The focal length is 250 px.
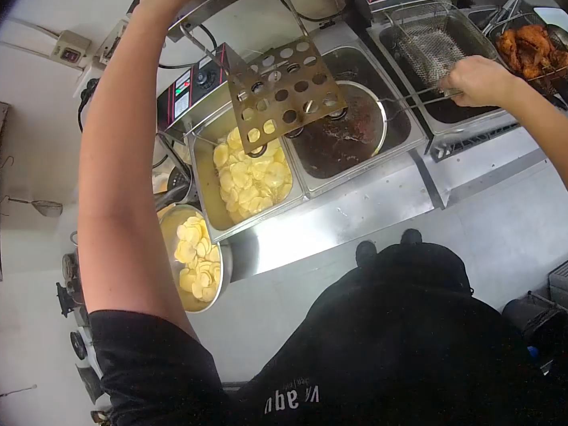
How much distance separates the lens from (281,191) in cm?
62.1

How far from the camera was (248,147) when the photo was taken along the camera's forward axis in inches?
15.14

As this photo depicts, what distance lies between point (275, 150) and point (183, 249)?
1.549 feet

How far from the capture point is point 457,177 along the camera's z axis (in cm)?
52.6

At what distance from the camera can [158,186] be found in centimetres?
87.0

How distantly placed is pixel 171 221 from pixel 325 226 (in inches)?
21.41

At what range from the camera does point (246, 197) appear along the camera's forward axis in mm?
663

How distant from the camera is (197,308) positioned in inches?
30.86

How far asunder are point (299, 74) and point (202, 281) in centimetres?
67.0

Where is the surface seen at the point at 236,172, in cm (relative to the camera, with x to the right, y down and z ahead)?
(-13.4, -11.4, 67.9)

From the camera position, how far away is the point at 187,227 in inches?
31.57

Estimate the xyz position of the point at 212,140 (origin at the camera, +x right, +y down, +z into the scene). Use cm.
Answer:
(-22.8, -22.5, 72.3)

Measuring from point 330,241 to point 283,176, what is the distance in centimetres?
21.3

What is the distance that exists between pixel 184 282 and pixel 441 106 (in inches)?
37.87

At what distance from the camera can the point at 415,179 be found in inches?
21.32

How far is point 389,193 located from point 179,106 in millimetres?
588

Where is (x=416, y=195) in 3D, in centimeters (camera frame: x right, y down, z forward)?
(32.2, -4.7, 54.0)

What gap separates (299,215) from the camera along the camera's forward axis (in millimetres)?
661
